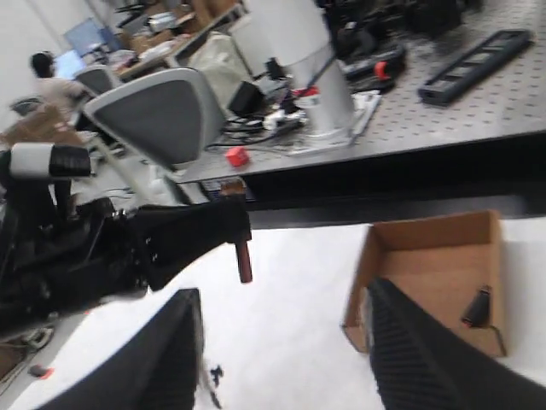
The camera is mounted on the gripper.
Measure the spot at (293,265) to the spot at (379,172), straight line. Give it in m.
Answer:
Looks like 0.200 m.
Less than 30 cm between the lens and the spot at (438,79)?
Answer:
No.
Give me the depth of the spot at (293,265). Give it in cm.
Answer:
Approximately 63.4 cm.
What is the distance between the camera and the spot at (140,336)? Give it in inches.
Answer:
It's roughly 3.6 in from the lens.
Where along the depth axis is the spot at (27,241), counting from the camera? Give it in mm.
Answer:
261 mm, roughly.
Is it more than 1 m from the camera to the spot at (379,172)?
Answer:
No.
